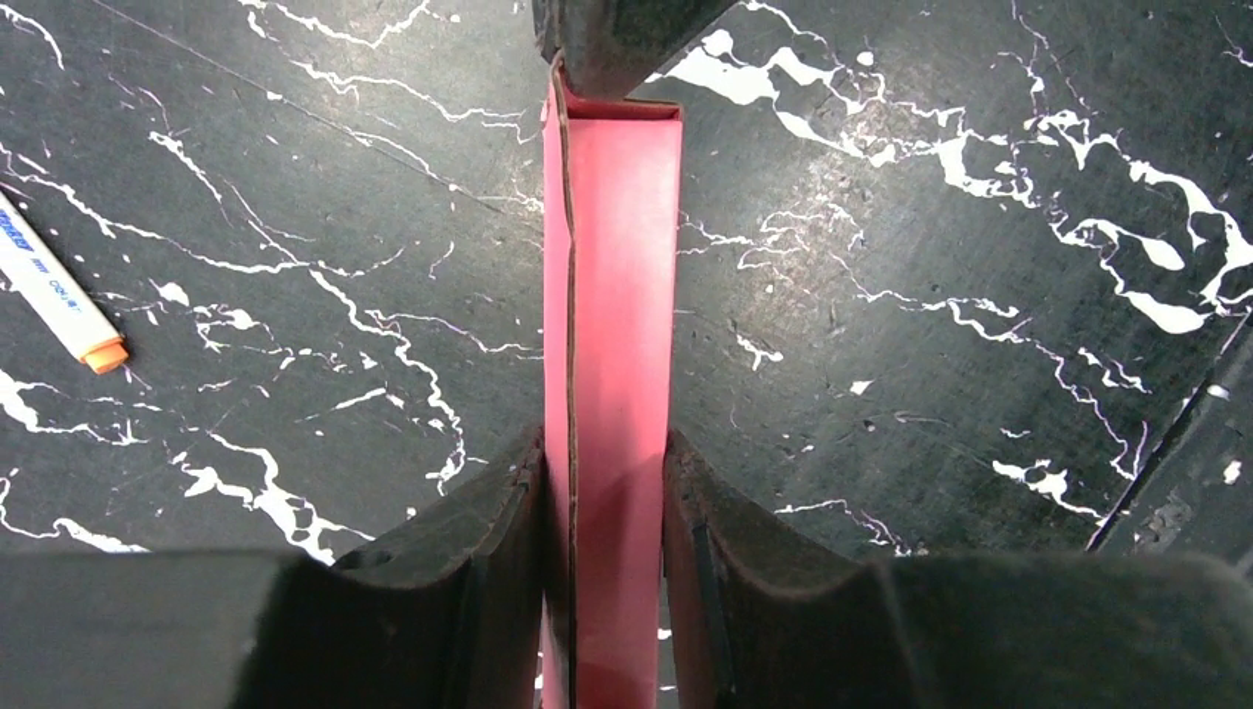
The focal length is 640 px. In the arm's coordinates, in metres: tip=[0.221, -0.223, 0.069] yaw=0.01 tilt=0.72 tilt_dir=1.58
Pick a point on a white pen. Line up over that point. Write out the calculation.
White pen: at (37, 273)
Where the gripper would land: (604, 436)
Error right in the picture: about -0.171 m
Error up in the picture: about 0.038 m
Picture right, in the arm's axes = (cos(yaw), sin(yaw)) = (cos(0.01), sin(0.01)) = (1.000, 0.010)
Picture up, in the arm's axes = (-sin(yaw), cos(yaw)) = (-0.010, 1.000)
Move = error right * picture right + error up * picture up = -0.171 * (1.000, 0.010) + 0.038 * (-0.010, 1.000) = (-0.171, 0.036) m
Goal = tip + move = (0.221, -0.223) + (-0.171, 0.036) = (0.050, -0.187) m
Distance to move = sqrt((-0.171)^2 + 0.036^2) = 0.175 m
Lined up already (within 0.02 m)? 0.175 >= 0.02, so no
